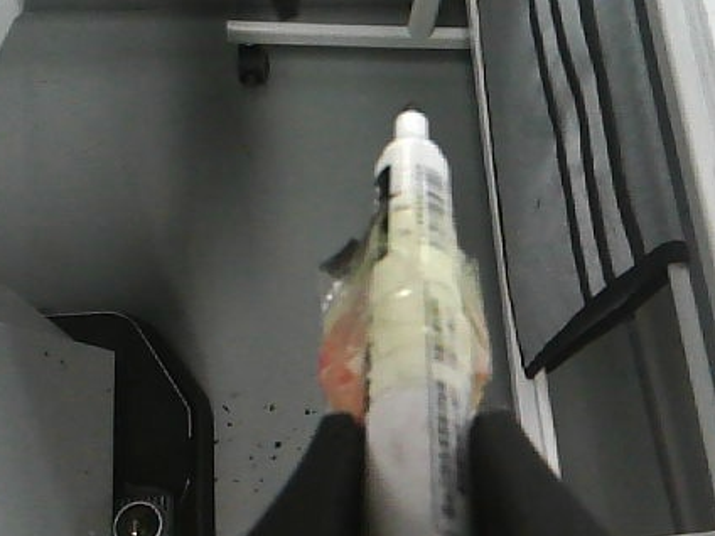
Tell me the distance from the viewpoint to the taped white marker at pixel (422, 285).
1. 0.124 metres 2. 0.222 metres
Answer: 1
Tell me the distance from the viewpoint to point (144, 307).
1. 3.666 metres 2. 2.053 metres 3. 0.644 metres 4. 1.150 metres
Answer: 4
Tell me the distance from the viewpoint to point (223, 184).
1. 1.225 metres 2. 2.307 metres 3. 0.345 metres 4. 0.650 metres
Answer: 1
Tell me the distance from the viewpoint to point (198, 48).
1. 0.277 metres 2. 0.601 metres 3. 1.305 metres
Answer: 3
Tell me the distance from the viewpoint to point (21, 364).
1. 0.718 metres 2. 0.497 metres
Answer: 1
Tell me the distance from the viewpoint to point (297, 395).
1. 0.533 metres 2. 1.110 metres 3. 0.769 metres 4. 1.601 metres
Answer: 2
